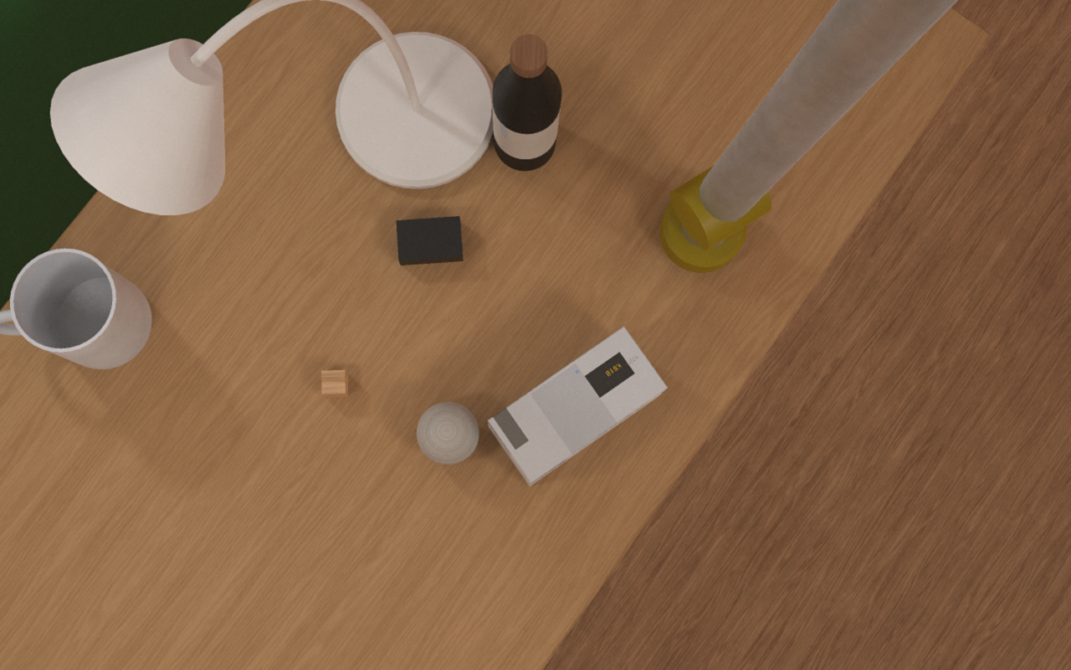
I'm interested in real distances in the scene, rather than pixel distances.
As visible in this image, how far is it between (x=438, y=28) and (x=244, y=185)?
242mm

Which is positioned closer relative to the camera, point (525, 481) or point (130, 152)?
point (130, 152)

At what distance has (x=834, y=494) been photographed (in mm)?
2042

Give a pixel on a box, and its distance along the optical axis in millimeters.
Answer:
(576, 405), 1138 millimeters

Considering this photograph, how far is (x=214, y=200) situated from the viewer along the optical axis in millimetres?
1235

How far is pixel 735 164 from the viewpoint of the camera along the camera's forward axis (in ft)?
3.139

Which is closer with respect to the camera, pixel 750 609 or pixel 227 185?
pixel 227 185

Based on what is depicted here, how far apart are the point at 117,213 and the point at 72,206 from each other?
2.243 ft

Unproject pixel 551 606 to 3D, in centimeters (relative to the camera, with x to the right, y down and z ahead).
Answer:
(1.5, 24.8, 118.3)

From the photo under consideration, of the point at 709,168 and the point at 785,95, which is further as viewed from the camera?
the point at 709,168

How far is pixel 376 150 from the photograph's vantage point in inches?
48.33

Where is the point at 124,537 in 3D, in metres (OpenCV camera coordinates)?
(-0.375, 0.184, 1.184)

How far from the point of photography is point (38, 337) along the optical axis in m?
1.131

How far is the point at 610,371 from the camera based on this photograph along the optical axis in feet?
3.752

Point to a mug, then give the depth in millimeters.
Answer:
(78,310), 1212 millimeters

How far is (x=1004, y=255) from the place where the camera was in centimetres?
210.8

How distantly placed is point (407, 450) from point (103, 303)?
1.039ft

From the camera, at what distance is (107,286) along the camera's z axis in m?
1.216

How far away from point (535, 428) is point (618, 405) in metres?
0.076
